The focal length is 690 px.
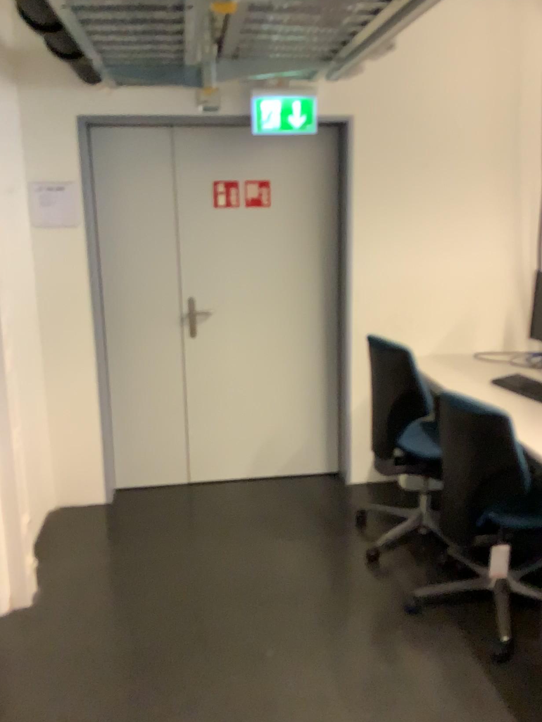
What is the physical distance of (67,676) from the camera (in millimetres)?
2394

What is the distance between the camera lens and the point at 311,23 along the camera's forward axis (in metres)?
2.07

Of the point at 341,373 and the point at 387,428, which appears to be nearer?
the point at 387,428

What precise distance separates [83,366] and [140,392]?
38cm

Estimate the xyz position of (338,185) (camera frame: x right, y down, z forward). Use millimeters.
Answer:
(370, -973, 3784)

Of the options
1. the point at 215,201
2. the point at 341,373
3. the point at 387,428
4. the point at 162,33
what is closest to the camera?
the point at 162,33

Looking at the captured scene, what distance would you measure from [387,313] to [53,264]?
5.88 feet

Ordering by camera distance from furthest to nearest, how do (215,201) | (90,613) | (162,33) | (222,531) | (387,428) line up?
(215,201) > (222,531) > (387,428) > (90,613) > (162,33)

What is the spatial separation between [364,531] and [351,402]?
0.90m

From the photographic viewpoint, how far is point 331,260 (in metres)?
3.88

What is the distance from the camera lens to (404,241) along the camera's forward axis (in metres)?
3.71

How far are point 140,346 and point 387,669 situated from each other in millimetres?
2165

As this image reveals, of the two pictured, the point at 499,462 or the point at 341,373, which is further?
the point at 341,373

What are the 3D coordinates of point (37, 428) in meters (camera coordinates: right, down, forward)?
(-1.19, 0.35, 3.55)

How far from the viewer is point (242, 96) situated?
11.0ft

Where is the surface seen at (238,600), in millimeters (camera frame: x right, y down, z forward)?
(-130, 970, 2818)

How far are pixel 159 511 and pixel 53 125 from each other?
2.04 m

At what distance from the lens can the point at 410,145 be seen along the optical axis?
11.8ft

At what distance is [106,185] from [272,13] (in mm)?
1958

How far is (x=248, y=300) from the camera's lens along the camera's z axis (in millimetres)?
3874

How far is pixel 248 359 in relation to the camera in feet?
13.0

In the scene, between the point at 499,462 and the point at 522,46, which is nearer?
the point at 499,462

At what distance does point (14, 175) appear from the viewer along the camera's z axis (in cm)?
270
